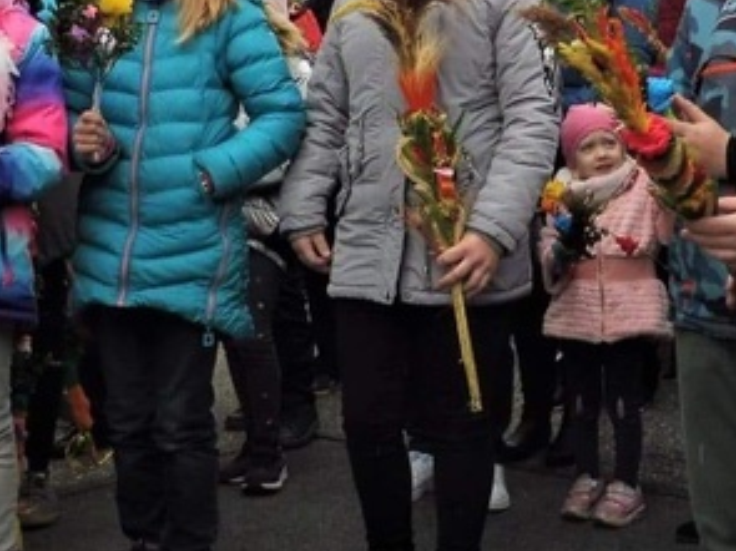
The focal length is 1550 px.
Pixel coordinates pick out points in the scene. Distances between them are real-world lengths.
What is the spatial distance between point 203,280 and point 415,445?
1.59 metres

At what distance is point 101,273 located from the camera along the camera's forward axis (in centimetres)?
421

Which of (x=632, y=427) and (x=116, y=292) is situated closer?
(x=116, y=292)

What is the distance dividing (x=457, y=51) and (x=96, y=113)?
3.23ft

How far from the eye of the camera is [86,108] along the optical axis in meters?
4.32

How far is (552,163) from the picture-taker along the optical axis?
162 inches

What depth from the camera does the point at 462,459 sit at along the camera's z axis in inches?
166

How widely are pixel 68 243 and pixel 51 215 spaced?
0.11 m

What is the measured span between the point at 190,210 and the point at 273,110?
362mm

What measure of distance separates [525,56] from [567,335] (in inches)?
67.8

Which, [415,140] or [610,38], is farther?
[415,140]

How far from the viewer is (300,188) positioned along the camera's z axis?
4319 millimetres

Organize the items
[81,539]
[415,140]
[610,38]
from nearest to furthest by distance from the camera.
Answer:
[610,38], [415,140], [81,539]

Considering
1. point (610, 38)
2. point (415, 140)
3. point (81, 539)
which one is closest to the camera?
point (610, 38)

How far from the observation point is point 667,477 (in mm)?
6071

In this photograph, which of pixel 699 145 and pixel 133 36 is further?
pixel 133 36

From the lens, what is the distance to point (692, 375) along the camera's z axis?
3.34m

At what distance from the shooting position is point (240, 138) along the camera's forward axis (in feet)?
13.8

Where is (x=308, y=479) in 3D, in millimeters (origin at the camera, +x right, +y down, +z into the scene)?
(-230, 788, 6043)

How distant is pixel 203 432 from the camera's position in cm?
433

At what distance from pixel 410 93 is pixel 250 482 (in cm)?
224

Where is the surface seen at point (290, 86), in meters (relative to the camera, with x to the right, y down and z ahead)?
(-0.22, -0.53, 4.31)

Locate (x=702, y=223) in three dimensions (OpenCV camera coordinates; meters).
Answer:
(0.58, -0.09, 2.66)
